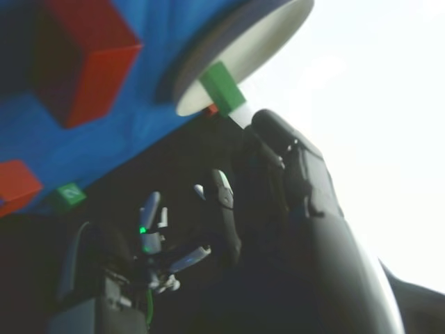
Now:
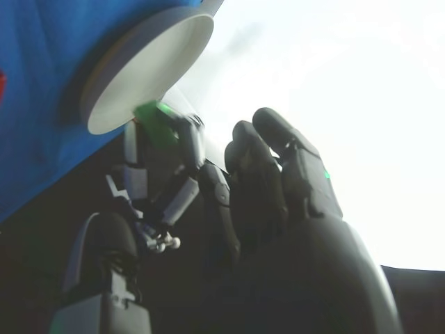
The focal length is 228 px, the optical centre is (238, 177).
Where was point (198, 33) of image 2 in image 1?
[293, 18]
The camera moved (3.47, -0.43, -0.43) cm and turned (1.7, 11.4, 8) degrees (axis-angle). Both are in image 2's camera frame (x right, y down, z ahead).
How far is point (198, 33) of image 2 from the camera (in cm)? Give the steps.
In image 1: (293, 18)
Lens distortion: small
Corrected for the turn = (293, 18) rotated by (-1.7, -11.4, -8) degrees = (225, 28)
Disparity in x = 225 - 198 = 27 px
Pixels from centre = 225 - 238 = -13 px
Depth = (focal length * move right - pixels from centre * move ahead) / disparity = (228 * 3.47 - (-13) * (-0.43)) / 27 = (791.16 - 5.59) / 27 = 785.57 / 27 = 29.1 cm
